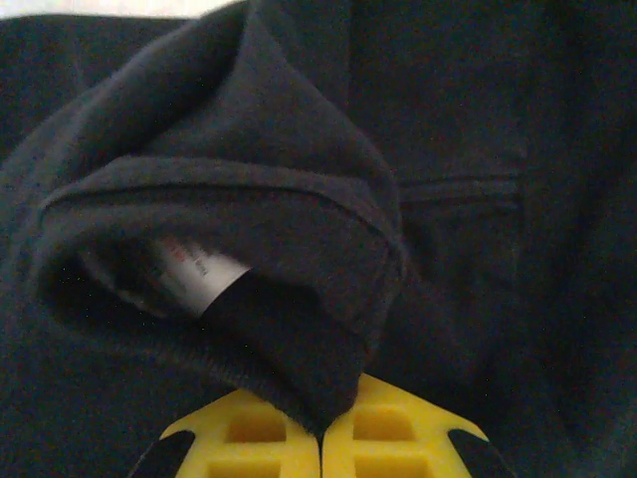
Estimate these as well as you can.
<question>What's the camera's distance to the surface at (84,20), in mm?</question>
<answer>Close to 147 mm.</answer>
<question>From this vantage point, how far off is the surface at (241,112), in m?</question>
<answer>About 0.07 m from the camera.</answer>
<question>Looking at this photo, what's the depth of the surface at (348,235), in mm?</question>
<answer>That's 70 mm.</answer>
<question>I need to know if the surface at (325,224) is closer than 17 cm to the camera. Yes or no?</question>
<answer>Yes.</answer>
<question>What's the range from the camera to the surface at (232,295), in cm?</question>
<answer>Its depth is about 7 cm.</answer>
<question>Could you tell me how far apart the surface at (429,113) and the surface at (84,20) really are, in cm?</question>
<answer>Roughly 13 cm.</answer>
